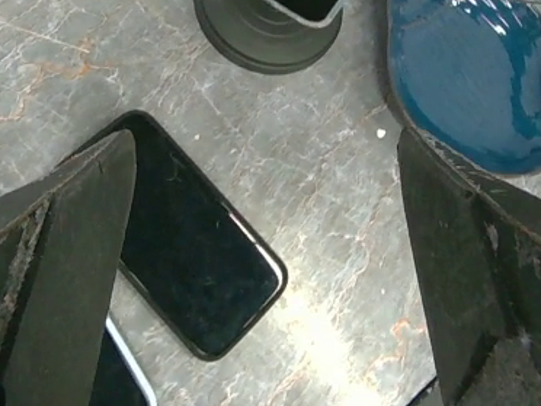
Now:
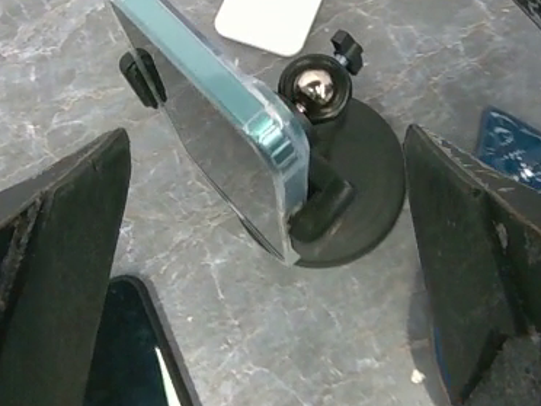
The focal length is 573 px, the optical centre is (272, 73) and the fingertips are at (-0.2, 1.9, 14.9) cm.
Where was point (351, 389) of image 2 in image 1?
[339, 154]
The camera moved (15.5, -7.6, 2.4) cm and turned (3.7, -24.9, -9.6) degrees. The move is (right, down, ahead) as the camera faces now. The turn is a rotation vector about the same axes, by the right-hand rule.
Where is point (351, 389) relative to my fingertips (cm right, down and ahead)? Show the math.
In image 1: (339, 154)
Lens distortion: small
With the camera's turn undone = (339, 154) rotated by (-3.7, 24.9, 9.6) degrees = (604, 244)
Disparity in x = 604 - 351 = 253 px
Pixels from centre = 604 - 272 = 332 px
Depth = (focal length × move right - pixels from centre × move ahead) / disparity = (573 × 15.5 - 332 × 2.4) / 253 = (8881.5 - 796.8) / 253 = 8084.7 / 253 = 32.0 cm
Right of the camera ≈ 4.4 cm
Down from the camera ≈ 17.9 cm
From the fingertips = (right, down, depth) - fingertips = (4.4, 17.9, 32.0) - (-0.2, 1.9, 14.9) = (4.6, 16.0, 17.1) cm
If I closed now, would that point be between the fingertips? no
